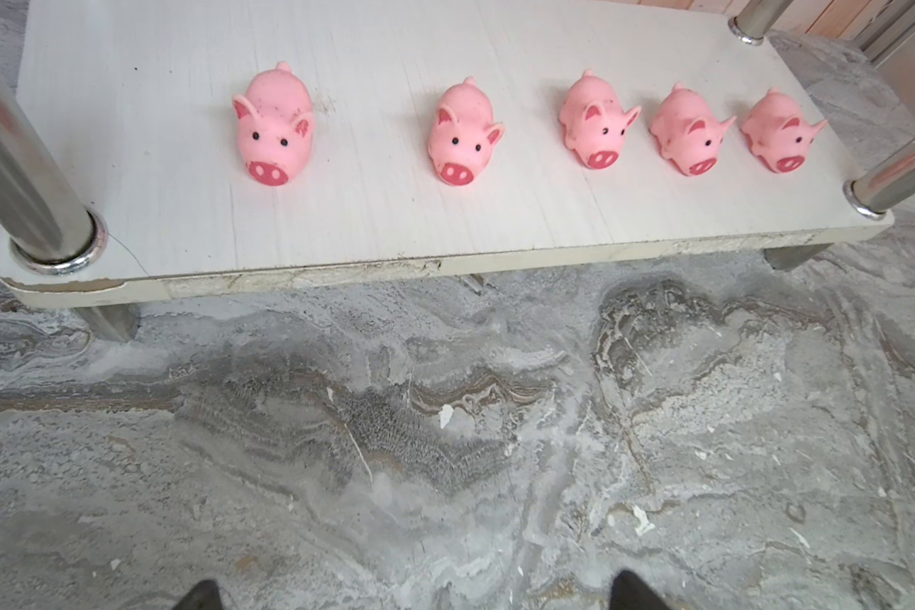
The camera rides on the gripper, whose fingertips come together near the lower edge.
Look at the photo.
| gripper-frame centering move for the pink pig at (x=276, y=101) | 2 in left / 3 in up |
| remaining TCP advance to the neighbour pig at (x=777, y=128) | 10 in |
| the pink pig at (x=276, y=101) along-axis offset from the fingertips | 6 in |
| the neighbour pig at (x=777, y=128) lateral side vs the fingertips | Right |
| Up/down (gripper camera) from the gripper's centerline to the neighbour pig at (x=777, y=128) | Up |
